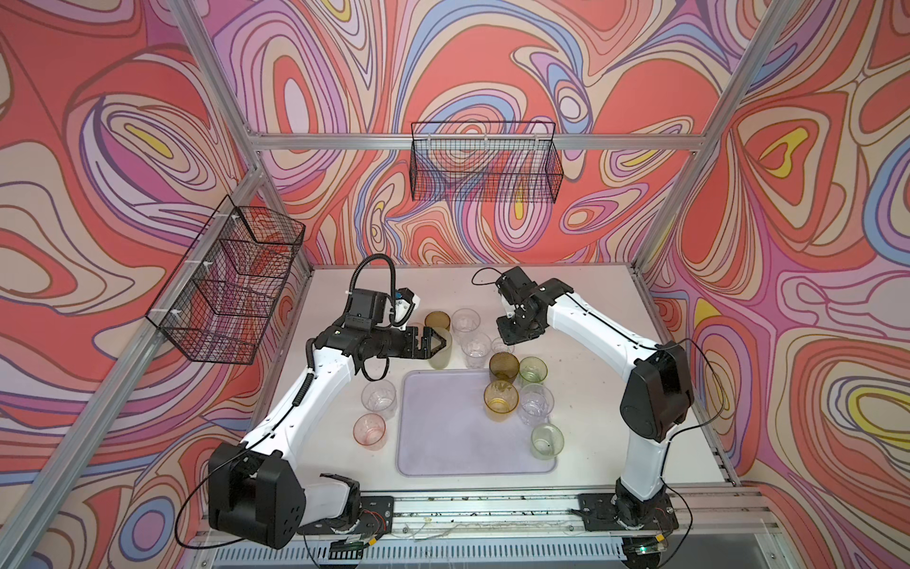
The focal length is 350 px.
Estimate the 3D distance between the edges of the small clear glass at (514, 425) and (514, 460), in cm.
8.0
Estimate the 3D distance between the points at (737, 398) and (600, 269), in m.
0.559
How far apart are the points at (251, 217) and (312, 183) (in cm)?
19.1
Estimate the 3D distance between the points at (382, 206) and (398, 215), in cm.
5.7
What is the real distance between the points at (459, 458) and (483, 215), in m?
0.716
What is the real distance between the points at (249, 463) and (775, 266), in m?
1.016
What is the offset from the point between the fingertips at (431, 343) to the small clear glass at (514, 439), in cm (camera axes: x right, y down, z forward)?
20.2, 24.6, 5.6
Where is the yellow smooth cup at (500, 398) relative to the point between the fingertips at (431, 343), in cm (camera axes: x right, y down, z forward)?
17.5, 15.9, 11.3
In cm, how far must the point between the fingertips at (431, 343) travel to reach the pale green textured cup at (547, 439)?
37.2
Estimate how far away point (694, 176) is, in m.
0.973
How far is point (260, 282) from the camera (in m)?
0.946
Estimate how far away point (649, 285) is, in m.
1.225
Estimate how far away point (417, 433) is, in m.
0.862
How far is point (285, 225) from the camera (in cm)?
86.6
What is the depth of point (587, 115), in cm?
89.4
